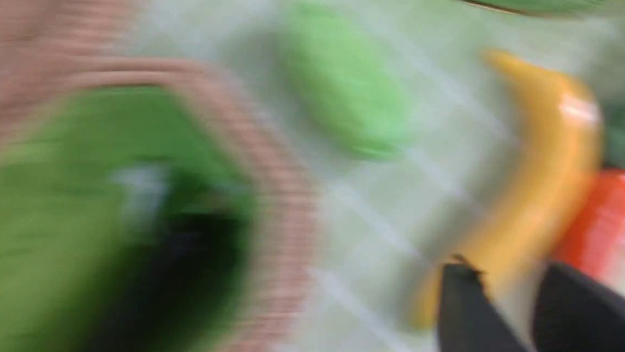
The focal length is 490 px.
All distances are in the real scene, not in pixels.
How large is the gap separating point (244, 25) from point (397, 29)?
104mm

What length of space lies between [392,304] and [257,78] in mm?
172

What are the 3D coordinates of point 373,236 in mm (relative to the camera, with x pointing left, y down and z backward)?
(-39, 39, -317)

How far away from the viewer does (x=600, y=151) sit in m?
0.30

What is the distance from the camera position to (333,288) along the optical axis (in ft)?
1.03

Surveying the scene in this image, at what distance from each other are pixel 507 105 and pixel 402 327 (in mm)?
159

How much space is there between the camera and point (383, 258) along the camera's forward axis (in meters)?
0.32

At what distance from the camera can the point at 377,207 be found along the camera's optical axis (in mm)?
319

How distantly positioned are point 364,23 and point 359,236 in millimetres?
143

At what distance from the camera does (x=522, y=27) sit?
1.082 ft

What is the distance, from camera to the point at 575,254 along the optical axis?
278mm

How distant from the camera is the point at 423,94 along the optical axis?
32.8 centimetres

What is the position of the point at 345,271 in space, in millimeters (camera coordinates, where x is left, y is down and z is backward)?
(-21, 61, -314)

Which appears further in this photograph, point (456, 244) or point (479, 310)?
point (456, 244)

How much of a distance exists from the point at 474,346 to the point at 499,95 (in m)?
0.27

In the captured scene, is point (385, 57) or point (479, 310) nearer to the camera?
point (479, 310)

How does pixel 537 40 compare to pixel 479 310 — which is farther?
pixel 537 40

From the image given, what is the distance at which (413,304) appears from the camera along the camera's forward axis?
0.31 m

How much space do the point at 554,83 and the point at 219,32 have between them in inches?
8.48

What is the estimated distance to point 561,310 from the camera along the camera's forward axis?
10.1cm

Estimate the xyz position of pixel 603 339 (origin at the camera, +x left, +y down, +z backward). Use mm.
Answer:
(-52, 29, -89)
